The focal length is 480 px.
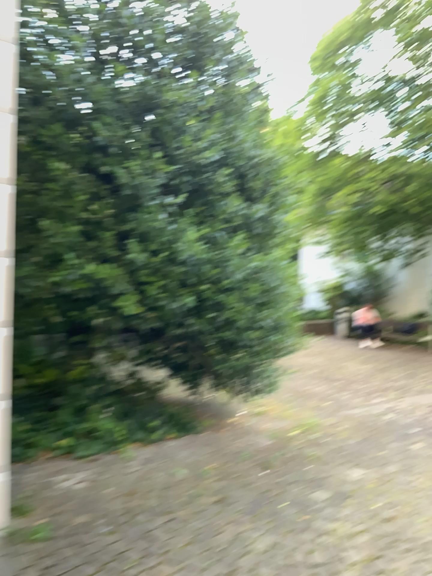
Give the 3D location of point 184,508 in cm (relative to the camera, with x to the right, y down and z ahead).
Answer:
(-18, 136, 288)

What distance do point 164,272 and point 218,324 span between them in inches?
27.9

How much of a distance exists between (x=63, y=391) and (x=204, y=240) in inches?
73.3

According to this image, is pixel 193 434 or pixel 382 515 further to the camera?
pixel 193 434

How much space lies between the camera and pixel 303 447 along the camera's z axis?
164 inches

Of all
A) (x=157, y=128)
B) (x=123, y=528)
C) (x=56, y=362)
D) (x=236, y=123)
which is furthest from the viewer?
(x=56, y=362)

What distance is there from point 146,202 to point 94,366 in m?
1.86

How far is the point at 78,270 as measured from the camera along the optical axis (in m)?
3.37

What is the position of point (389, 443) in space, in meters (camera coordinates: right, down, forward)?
(1.60, 1.48, 4.43)

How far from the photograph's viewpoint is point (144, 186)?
10.7 feet

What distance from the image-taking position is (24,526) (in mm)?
2566

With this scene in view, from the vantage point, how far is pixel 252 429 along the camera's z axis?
15.1 ft

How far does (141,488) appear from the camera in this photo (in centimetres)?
314

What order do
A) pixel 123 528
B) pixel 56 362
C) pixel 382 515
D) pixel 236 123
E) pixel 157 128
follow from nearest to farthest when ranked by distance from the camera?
pixel 123 528
pixel 382 515
pixel 157 128
pixel 236 123
pixel 56 362

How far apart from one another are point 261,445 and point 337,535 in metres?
1.53

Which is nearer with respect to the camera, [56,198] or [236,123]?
[56,198]

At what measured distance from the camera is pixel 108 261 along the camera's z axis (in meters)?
3.45

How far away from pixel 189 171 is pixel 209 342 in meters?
1.39

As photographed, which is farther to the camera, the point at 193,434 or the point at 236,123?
the point at 193,434

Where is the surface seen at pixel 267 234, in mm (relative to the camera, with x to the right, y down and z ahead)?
(470, -425, 4301)

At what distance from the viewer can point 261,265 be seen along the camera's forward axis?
13.2 ft

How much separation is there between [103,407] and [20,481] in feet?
4.36

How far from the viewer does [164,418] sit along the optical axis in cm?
455
